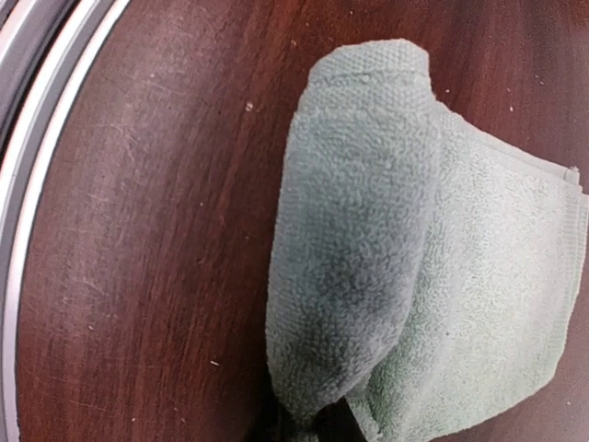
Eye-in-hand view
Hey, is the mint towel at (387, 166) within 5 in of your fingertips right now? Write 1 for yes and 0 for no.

1

